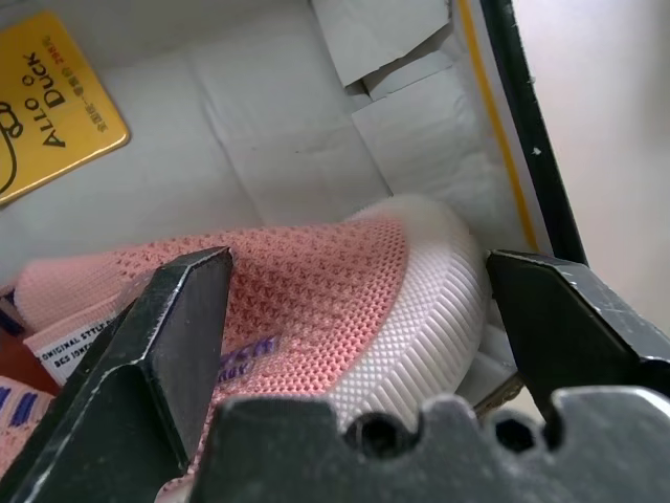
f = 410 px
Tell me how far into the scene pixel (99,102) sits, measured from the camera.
12.0 centimeters.
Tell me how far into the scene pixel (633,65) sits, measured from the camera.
16.9 centimeters.
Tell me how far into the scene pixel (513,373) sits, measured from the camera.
9.3 centimeters.
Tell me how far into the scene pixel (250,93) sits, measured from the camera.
13.0 centimeters.
